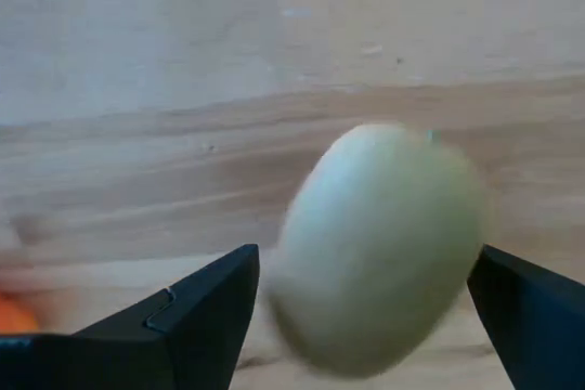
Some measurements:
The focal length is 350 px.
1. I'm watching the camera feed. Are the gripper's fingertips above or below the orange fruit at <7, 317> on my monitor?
above
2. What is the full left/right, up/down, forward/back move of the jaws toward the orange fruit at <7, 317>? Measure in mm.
left: 135, down: 34 and forward: 10
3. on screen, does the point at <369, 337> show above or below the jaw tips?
below
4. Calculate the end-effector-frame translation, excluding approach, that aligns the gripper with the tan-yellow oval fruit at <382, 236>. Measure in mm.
right: 2 and up: 14
